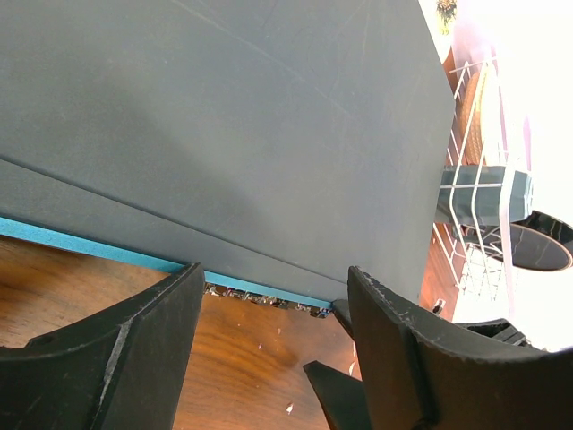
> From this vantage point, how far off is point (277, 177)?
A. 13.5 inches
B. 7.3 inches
B
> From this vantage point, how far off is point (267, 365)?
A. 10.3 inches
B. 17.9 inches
A
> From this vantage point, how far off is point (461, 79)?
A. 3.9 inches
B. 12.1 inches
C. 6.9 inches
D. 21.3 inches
D
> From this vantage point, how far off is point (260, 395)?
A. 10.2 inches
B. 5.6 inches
A
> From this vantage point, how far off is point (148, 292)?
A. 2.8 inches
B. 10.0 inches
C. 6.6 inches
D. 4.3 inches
D
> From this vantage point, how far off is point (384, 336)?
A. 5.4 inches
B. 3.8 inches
B
